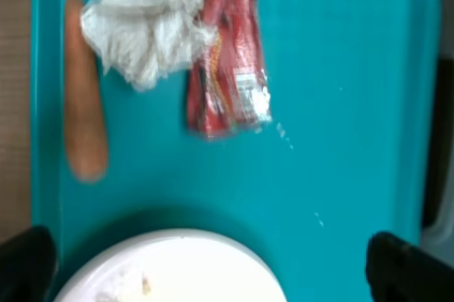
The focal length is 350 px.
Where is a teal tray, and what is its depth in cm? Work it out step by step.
Position in the image: (295, 186)
Endpoints: (31, 113), (429, 126)
Span in pixels = √((429 - 31)² + (126 - 113)²) = 398 px
True span ≈ 31.3 cm
Depth = focal length · true span / span in pixels = 350 · 31.3 / 398 = 27.5 cm
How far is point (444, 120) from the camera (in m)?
0.296
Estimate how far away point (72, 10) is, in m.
0.227
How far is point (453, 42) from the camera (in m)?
0.289
